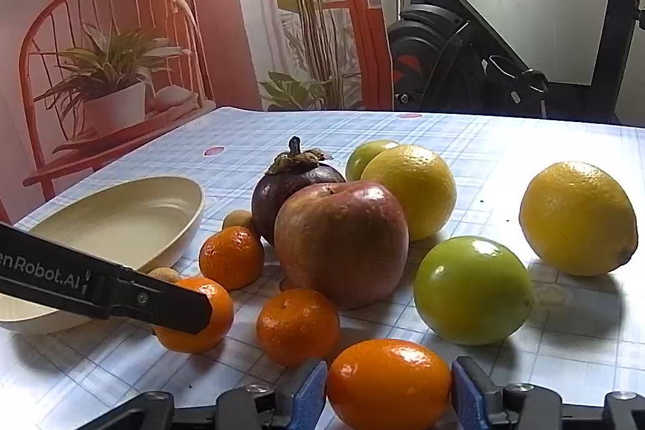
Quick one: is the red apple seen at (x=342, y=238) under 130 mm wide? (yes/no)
Yes
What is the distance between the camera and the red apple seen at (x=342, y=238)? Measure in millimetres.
202
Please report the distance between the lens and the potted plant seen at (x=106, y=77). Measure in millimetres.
791
